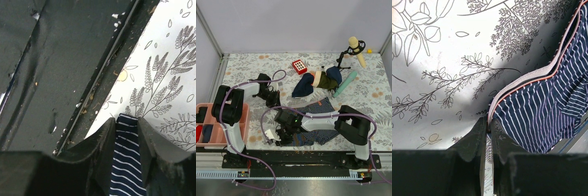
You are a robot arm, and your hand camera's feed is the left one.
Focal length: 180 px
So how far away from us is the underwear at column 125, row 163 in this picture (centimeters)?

15.1 cm

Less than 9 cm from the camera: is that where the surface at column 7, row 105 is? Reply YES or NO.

NO

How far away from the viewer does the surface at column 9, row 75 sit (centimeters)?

16.4 cm

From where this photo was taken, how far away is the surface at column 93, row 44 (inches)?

5.8 in

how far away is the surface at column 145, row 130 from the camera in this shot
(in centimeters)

10.8 cm

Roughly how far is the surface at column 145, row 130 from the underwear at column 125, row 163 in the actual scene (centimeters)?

5.7 cm

